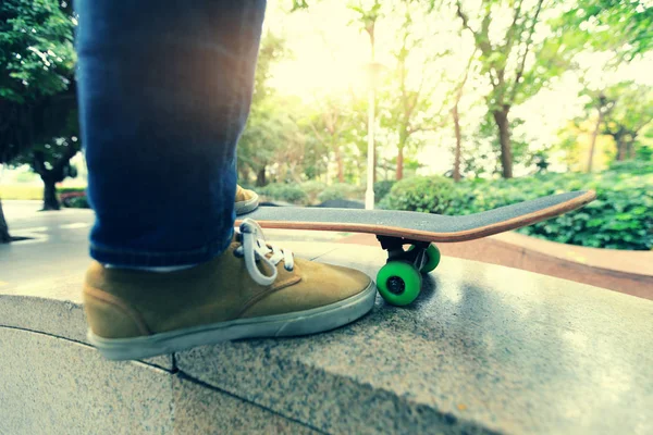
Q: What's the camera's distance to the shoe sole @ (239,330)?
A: 36.6 centimetres.
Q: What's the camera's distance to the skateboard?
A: 46.9 centimetres.
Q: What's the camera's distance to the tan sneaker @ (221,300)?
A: 35.6 centimetres.
